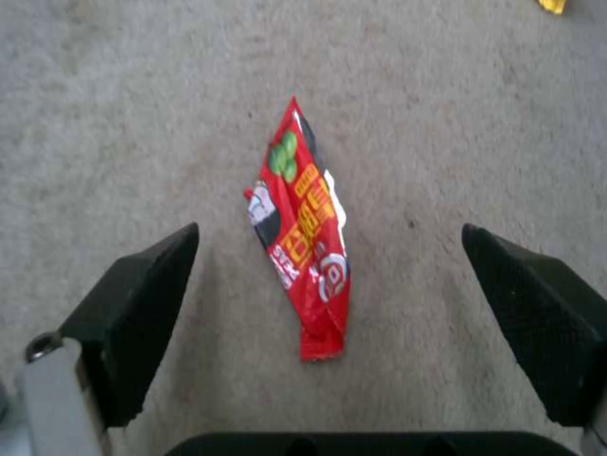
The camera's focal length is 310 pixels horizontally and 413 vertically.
Measured from the camera, the spot at pixel <272, 393> is 4.8 inches away.
In camera coordinates, the spot at pixel <540, 37> has a depth of 7.5 inches.
The spot at pixel <505, 28> is at a depth of 7.4 inches.
As for the spot at pixel <338, 33> and the spot at pixel <291, 392>, the farther away is the spot at pixel <338, 33>.
The spot at pixel <598, 56> sits 7.5 inches from the camera.
The spot at pixel <604, 47> lies at roughly 7.5 inches from the camera.
